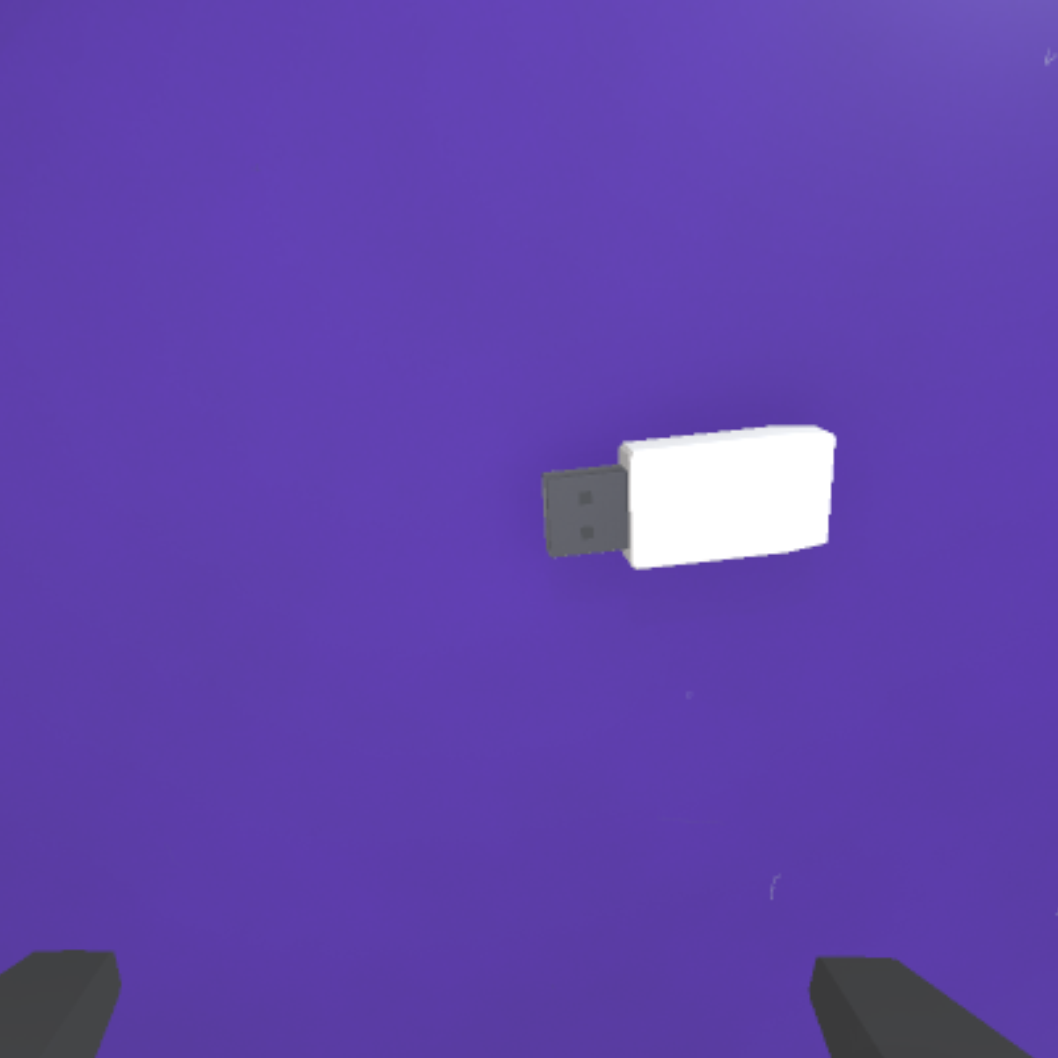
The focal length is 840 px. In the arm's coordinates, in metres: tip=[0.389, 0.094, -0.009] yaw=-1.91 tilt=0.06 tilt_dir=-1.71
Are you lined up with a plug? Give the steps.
Plug: pixel (697, 497)
Going straight down, the gripper lands at: (446, 659)
Gap right in the image ≈ 0.035 m
Gap up in the image ≈ 0.029 m
Image right, in the arm's axes = (cos(yaw), sin(yaw)) = (cos(-1.91), sin(-1.91)) = (-0.333, -0.943)
Image up, in the arm's axes = (-sin(yaw), cos(yaw)) = (0.943, -0.333)
Move = gap right × image right + gap up × image up = 0.035 × (-0.333, -0.943) + 0.029 × (0.943, -0.333) = (0.016, -0.043) m
Target = tip + move = (0.389, 0.094) + (0.016, -0.043) = (0.405, 0.051) m
Length of the move = √(0.016² + (-0.043)²) = 0.046 m
Lined up (within 0.02 m)? 0.046 ≥ 0.02, so no
